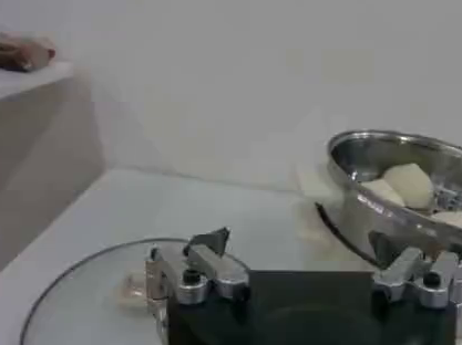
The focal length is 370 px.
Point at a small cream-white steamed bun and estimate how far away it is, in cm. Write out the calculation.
Location: (408, 179)
Endpoints: (396, 166), (429, 205)
Span in the image = √((429 − 396)² + (205 − 166)²) = 51 px
Actual span ≈ 6.9 cm
Distance = focal length × actual span ÷ span in the image = 370 × 6.9 ÷ 51 = 50.1 cm
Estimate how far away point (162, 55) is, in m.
0.694
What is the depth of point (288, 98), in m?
0.715
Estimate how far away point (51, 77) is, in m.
0.624
